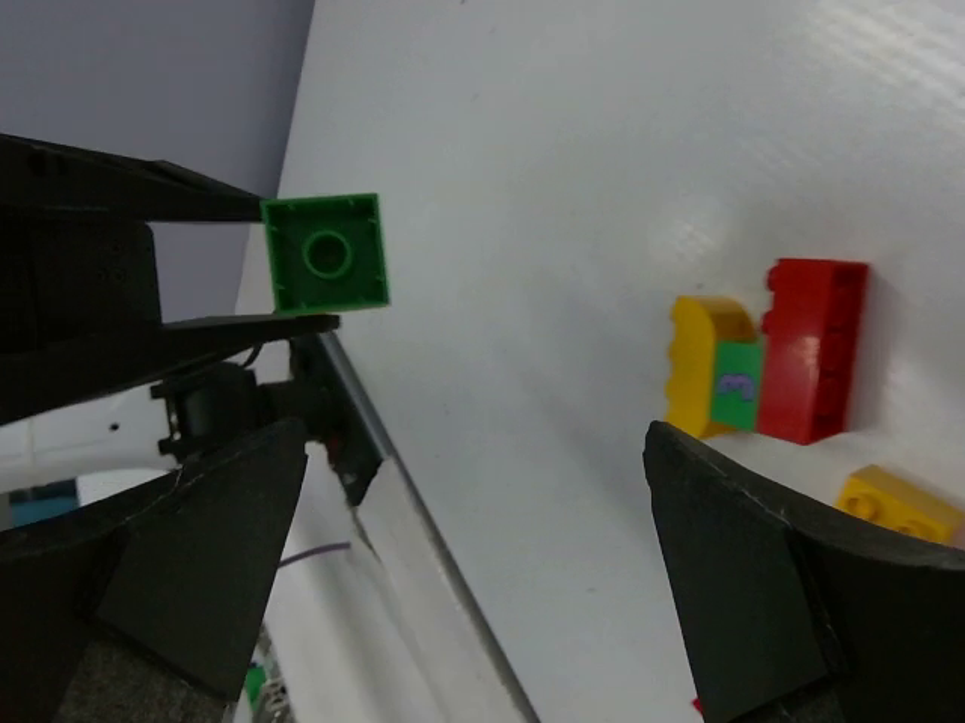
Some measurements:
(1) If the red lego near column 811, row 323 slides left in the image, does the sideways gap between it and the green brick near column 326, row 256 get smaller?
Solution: yes
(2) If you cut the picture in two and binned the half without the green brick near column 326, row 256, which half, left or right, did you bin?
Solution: right
